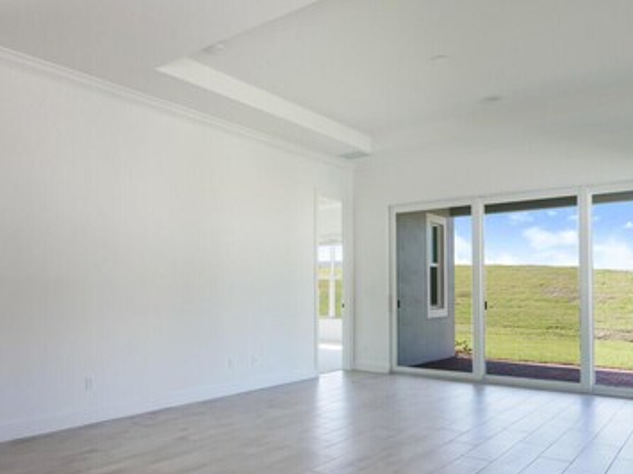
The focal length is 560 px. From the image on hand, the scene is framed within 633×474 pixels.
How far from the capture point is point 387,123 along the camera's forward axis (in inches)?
289

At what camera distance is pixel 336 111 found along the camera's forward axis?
6.71 m

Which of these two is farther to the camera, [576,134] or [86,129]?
[576,134]

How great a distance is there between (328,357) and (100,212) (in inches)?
225

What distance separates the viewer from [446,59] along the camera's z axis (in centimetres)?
534

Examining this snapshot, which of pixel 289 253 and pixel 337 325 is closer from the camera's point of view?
pixel 289 253

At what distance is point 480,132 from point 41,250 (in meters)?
5.32

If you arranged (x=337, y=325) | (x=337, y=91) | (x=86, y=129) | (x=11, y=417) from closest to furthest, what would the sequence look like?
(x=11, y=417), (x=86, y=129), (x=337, y=91), (x=337, y=325)

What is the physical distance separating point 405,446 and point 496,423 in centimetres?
123

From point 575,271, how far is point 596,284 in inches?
9.8

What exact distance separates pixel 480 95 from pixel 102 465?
17.2 feet

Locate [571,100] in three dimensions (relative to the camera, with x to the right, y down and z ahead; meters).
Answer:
(2.67, -1.44, 6.66)

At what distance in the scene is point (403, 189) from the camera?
26.3ft

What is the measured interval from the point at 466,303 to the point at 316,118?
3066mm

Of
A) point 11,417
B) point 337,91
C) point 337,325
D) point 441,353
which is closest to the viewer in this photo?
point 11,417

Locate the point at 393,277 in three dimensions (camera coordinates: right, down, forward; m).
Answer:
(1.02, 0.58, 8.07)

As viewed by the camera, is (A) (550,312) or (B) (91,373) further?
(A) (550,312)

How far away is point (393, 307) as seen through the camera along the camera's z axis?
7985 millimetres

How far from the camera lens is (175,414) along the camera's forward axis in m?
4.98

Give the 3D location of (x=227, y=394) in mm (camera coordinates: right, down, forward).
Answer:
(-981, 1726, 5905)

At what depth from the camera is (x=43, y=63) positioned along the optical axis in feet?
14.1

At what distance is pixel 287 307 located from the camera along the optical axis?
6923 millimetres

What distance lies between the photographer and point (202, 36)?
160 inches
